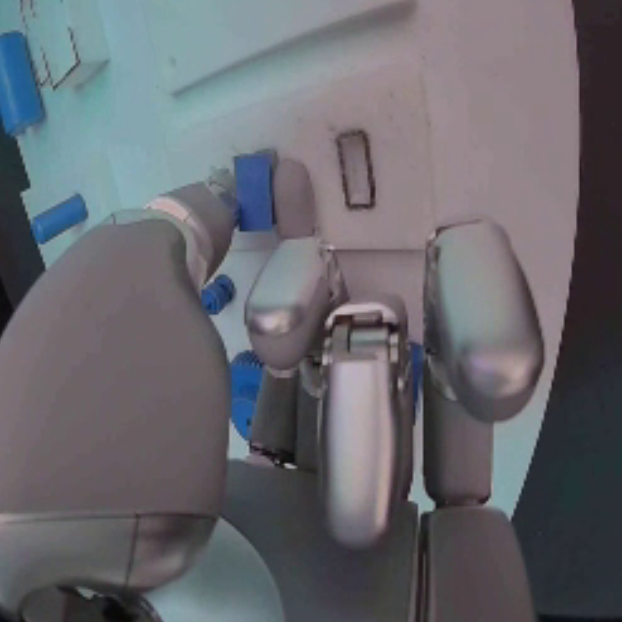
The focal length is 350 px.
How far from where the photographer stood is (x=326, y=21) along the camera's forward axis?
99 mm

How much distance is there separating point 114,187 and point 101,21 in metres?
0.083

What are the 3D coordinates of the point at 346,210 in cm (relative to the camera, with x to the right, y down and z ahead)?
(1.4, -3.0, 12.9)

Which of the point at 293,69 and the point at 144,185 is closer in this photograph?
the point at 293,69

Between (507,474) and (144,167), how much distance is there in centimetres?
23.6

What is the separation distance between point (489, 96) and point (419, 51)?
0.086ft

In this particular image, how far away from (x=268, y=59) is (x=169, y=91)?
0.163ft

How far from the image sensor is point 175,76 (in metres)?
0.129

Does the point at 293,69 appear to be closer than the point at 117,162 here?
Yes

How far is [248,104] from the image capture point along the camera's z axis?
0.125 metres

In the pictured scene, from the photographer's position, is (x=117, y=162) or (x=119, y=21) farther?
(x=117, y=162)

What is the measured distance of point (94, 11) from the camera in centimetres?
13.0

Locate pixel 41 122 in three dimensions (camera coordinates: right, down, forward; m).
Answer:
(-0.201, -0.114, 0.190)

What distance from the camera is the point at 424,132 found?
0.108m

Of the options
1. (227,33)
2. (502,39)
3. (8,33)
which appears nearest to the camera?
(502,39)

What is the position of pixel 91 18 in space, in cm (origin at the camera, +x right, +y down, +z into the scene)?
(-11.2, -12.5, 13.0)

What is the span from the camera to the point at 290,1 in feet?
0.327

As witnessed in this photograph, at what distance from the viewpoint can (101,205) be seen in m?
0.184

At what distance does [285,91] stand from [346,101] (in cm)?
2.4

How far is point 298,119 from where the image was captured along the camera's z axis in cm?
12.0

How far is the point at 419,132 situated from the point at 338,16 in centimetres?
4.1

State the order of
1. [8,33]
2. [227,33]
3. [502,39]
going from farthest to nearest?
[8,33] → [227,33] → [502,39]

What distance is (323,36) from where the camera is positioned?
0.357ft
